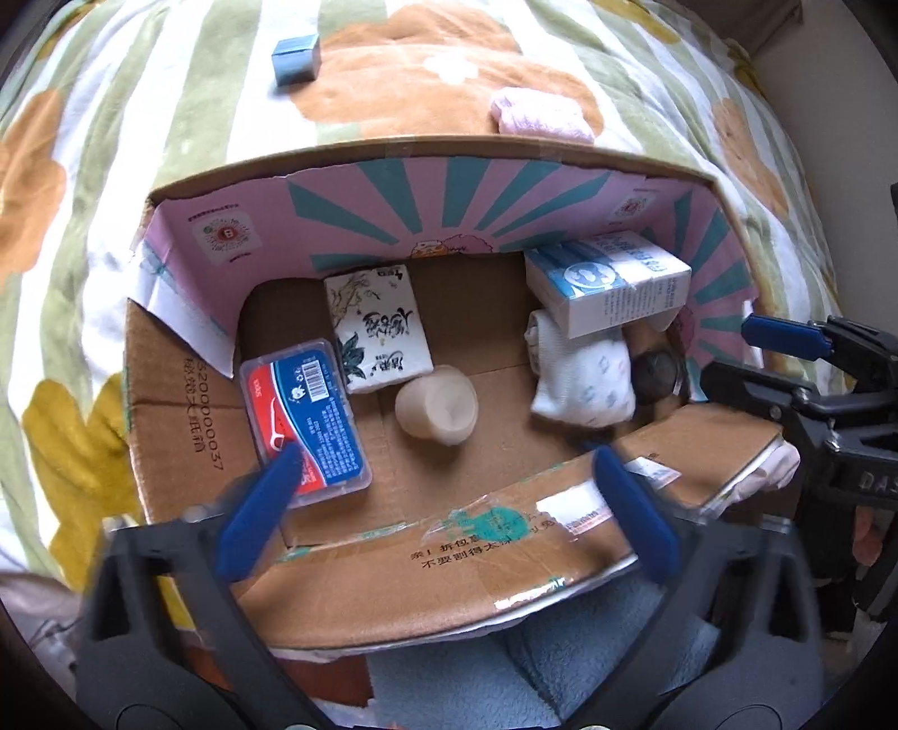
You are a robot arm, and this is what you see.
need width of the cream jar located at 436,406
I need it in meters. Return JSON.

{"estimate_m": 0.045}

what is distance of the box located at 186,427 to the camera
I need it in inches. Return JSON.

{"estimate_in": 4.3}

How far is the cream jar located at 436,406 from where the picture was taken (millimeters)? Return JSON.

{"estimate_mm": 178}

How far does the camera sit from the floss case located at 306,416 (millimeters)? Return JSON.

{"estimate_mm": 162}

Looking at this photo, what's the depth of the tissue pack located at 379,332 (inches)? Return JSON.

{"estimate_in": 7.3}

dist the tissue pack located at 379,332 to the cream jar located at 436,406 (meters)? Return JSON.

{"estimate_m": 0.051}

